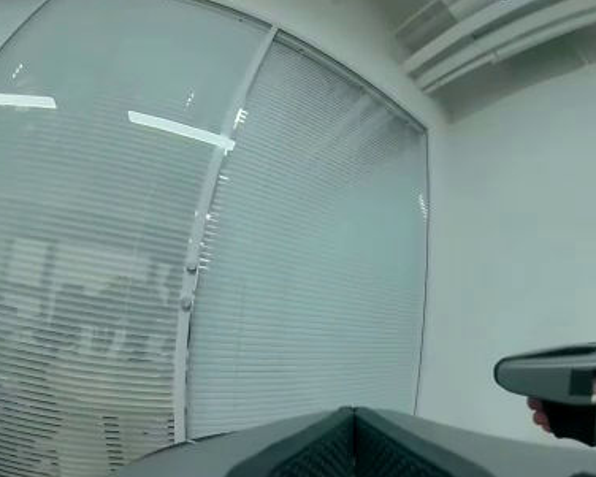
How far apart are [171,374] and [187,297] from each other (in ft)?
0.747

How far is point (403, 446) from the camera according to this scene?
0.177ft

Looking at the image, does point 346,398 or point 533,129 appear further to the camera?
point 533,129

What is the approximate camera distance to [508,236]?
0.919m

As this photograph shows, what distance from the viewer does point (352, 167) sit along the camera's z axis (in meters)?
1.078

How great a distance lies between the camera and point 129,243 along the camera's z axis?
0.646 m

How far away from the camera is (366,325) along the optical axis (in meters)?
0.915

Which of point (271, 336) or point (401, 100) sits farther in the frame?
point (401, 100)

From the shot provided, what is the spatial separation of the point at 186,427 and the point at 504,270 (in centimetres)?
143.9

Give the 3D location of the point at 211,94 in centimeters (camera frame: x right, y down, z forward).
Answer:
(-32.7, -53.5, 85.3)

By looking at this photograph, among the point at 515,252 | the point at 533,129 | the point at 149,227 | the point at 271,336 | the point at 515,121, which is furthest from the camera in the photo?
the point at 515,121

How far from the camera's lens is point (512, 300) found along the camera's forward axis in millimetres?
788

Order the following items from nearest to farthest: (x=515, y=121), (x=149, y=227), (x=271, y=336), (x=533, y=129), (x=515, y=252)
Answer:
(x=149, y=227)
(x=271, y=336)
(x=515, y=252)
(x=533, y=129)
(x=515, y=121)

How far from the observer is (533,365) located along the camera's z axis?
0.314 ft

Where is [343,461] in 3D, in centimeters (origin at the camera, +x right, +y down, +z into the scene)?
(1.5, 9.5, 7.4)

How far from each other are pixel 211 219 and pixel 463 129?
1734mm

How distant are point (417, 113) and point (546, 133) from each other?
2.640 feet

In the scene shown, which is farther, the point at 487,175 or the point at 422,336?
the point at 487,175

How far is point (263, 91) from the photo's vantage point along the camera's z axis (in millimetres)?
961

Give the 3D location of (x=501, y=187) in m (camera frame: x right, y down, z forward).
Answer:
(1.093, -0.338, 1.043)

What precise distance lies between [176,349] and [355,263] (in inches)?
28.15

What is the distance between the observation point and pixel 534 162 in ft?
2.961

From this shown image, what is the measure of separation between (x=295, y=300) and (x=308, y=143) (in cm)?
63.9
